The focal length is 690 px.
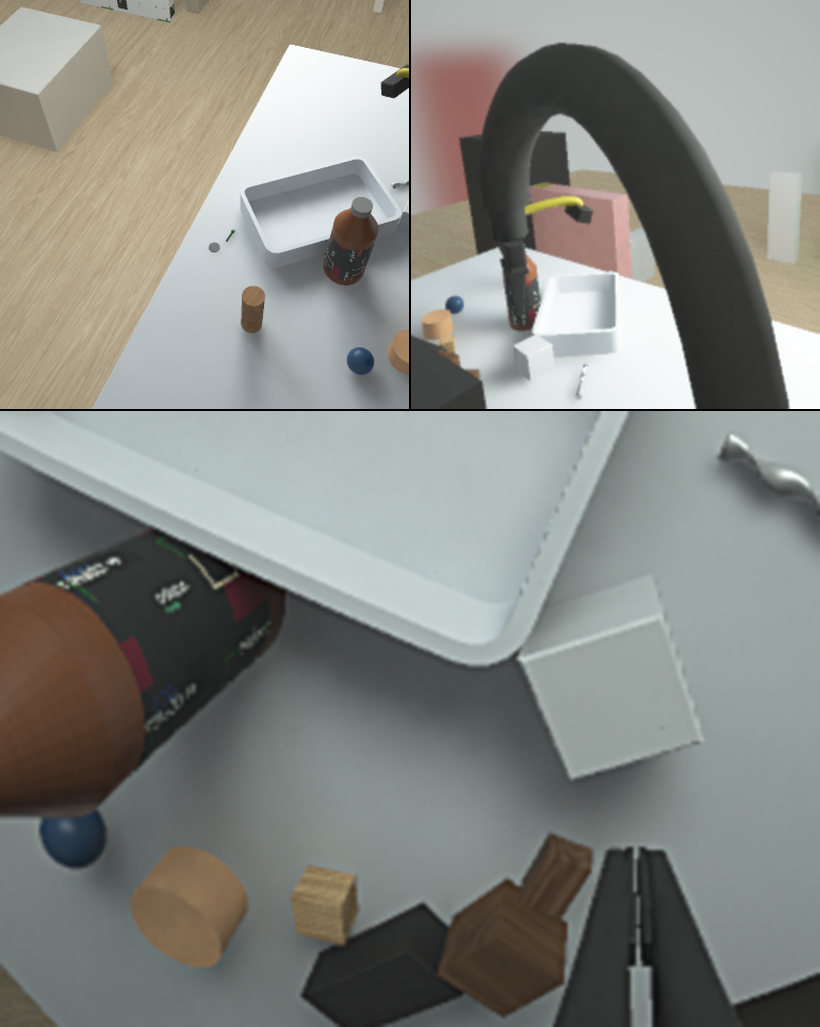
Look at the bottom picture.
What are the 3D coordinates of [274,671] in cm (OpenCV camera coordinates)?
(-5.9, -1.9, 30.0)

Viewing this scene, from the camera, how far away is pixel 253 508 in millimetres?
261

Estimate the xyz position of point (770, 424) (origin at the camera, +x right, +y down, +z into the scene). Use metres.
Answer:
(0.123, -0.102, 0.202)

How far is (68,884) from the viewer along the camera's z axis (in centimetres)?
42.3

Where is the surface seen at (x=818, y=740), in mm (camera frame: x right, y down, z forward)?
(166, 13, 251)

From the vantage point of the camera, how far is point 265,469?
257 mm

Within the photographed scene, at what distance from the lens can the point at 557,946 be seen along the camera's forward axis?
30.7 cm

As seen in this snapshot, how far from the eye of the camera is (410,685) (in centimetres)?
28.6

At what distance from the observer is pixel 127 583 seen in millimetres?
203

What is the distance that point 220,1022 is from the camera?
447 mm

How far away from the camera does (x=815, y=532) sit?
8.44 inches

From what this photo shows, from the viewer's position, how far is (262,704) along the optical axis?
0.310 meters
